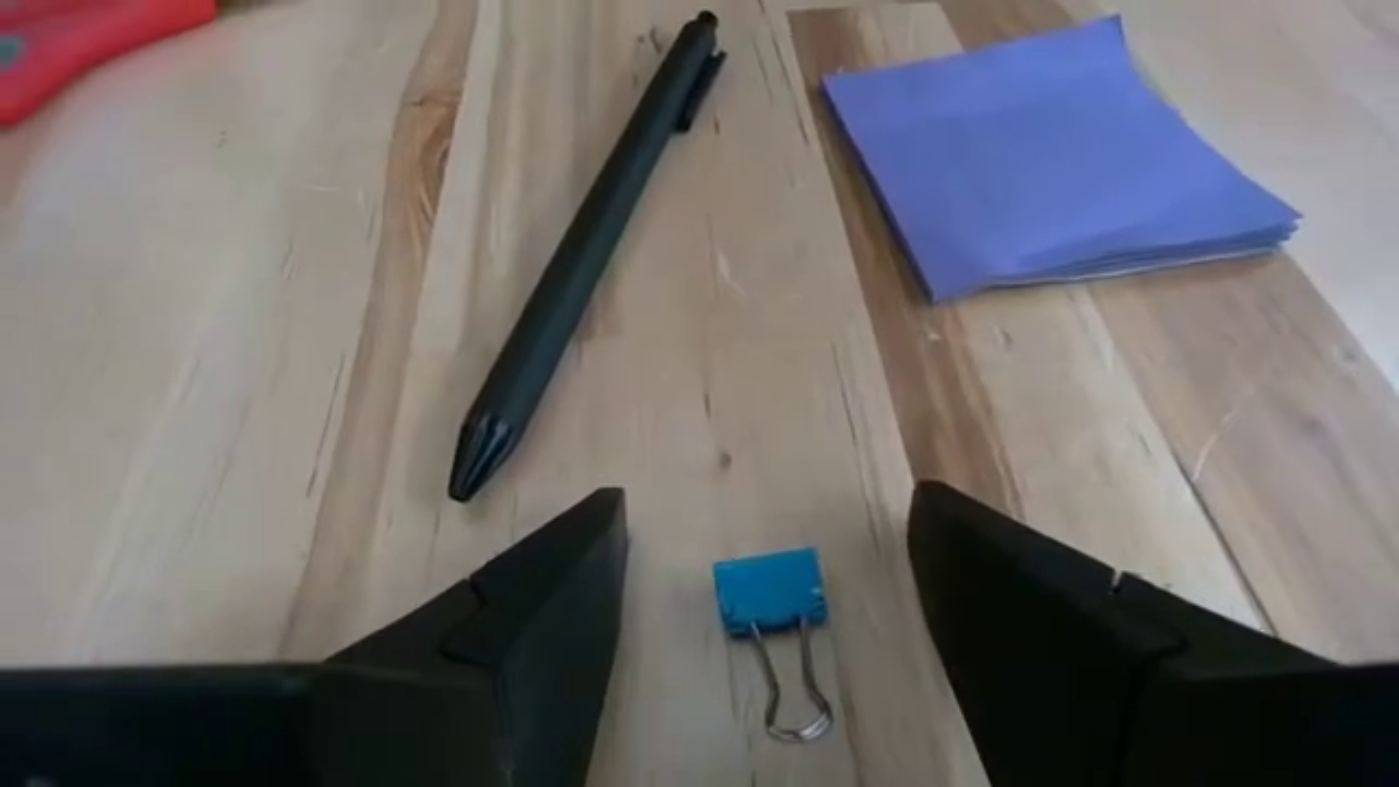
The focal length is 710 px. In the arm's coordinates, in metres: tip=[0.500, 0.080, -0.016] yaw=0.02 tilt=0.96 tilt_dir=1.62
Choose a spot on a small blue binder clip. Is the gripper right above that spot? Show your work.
Small blue binder clip: pixel (755, 604)
Going straight down, the gripper lands at: (782, 516)
Error right in the image: about -0.004 m
Error up in the image: about -0.018 m
Image right, in the arm's axes = (cos(yaw), sin(yaw)) = (cos(0.02), sin(0.02)) = (1.000, 0.020)
Image up, in the arm's axes = (-sin(yaw), cos(yaw)) = (-0.020, 1.000)
Move = error right * image right + error up * image up = -0.004 * (1.000, 0.020) + (-0.018) * (-0.020, 1.000) = (-0.004, -0.018) m
New position = tip + move = (0.500, 0.080) + (-0.004, -0.018) = (0.496, 0.062) m
Distance to move = sqrt((-0.004)^2 + (-0.018)^2) = 0.018 m
Lined up (within 0.02 m)? 0.018 < 0.02, so yes
